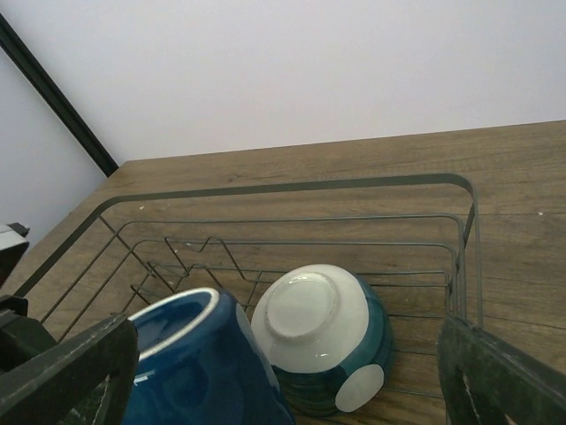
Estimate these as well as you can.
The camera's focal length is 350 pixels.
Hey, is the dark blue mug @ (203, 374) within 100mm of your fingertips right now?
yep

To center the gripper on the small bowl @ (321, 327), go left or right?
right

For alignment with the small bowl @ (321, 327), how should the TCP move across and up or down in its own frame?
right by 1.0in, down by 3.9in

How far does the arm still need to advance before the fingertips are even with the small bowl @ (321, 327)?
4.3in

